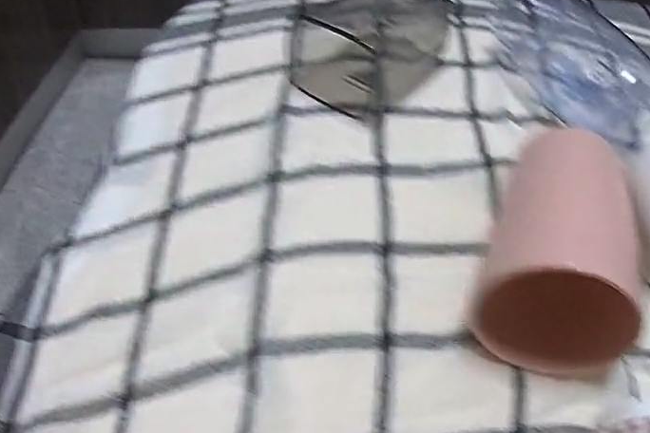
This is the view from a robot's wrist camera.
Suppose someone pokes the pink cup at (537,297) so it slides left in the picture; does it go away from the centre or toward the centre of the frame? toward the centre
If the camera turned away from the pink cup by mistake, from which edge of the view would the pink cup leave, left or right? right
